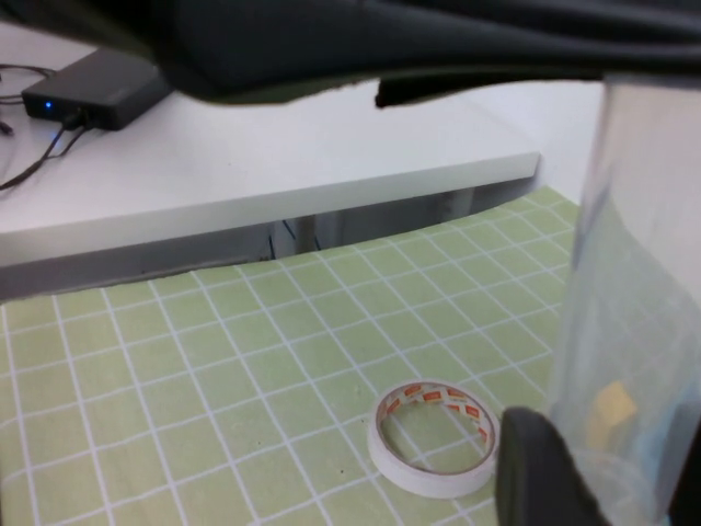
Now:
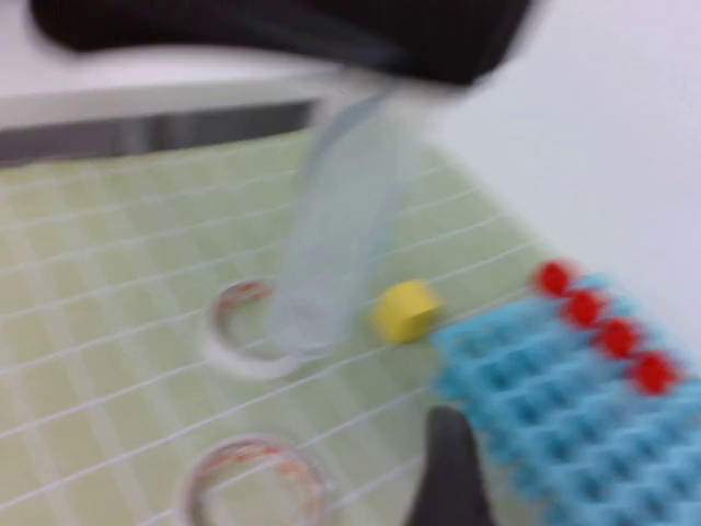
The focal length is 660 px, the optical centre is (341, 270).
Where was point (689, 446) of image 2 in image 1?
out of view
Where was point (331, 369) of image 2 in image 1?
hidden
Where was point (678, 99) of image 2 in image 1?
out of view
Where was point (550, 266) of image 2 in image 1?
out of view
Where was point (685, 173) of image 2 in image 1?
out of view
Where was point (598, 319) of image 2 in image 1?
out of view
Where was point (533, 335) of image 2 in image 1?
out of view
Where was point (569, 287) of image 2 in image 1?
out of view
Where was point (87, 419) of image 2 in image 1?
out of view
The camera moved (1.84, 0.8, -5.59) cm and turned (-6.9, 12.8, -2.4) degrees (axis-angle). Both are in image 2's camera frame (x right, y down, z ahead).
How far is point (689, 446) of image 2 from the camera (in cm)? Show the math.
In image 1: out of view, so can't triangulate
Depth ~ 48.3 cm
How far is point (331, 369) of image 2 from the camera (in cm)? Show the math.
In image 1: hidden, so can't triangulate
Depth ~ 52.1 cm
